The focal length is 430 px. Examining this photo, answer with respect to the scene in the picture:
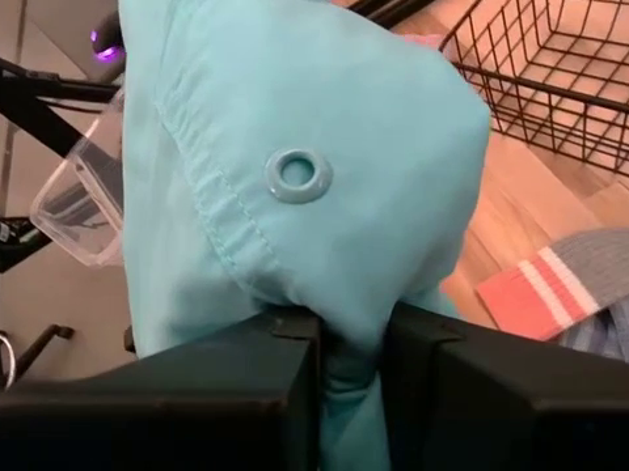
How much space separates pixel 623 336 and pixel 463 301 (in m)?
0.13

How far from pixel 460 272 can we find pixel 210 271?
380 millimetres

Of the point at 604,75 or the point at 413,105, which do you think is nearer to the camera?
the point at 413,105

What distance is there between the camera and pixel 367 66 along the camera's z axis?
94 mm

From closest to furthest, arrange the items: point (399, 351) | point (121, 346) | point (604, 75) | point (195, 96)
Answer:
point (399, 351)
point (195, 96)
point (604, 75)
point (121, 346)

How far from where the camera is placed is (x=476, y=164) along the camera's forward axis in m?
0.09

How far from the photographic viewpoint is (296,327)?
7.3 cm

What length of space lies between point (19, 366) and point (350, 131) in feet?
6.81

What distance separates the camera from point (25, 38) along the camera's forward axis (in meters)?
3.08

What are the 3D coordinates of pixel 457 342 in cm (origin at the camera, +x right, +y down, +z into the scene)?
(2.1, 1.6, 6.4)

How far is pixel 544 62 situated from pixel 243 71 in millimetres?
529

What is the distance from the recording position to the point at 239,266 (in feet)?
0.28

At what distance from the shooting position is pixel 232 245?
3.44 inches

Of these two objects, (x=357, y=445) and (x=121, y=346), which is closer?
(x=357, y=445)

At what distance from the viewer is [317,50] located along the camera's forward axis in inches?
3.76

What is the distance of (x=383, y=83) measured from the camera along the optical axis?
9.3cm

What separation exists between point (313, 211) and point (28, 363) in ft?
6.81

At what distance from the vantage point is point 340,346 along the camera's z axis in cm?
8.6

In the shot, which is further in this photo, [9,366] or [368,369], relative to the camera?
[9,366]

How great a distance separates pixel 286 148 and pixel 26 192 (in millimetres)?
3048

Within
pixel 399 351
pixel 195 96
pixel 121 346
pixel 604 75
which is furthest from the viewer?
pixel 121 346

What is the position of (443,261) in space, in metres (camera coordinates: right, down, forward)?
(0.030, 0.006, 0.100)

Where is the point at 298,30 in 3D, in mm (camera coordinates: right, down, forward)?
(-4, -47, 98)
